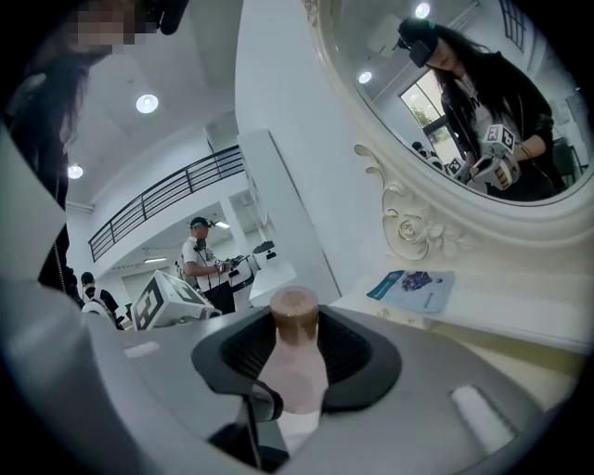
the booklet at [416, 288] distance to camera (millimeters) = 206
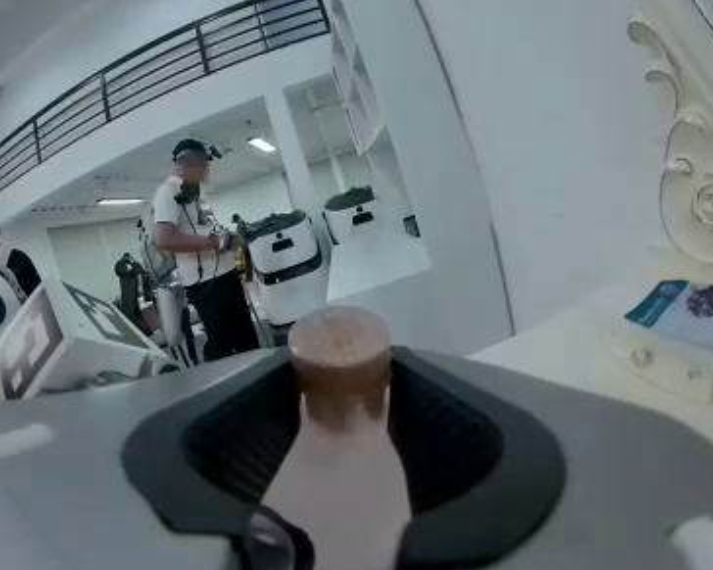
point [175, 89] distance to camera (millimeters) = 2506
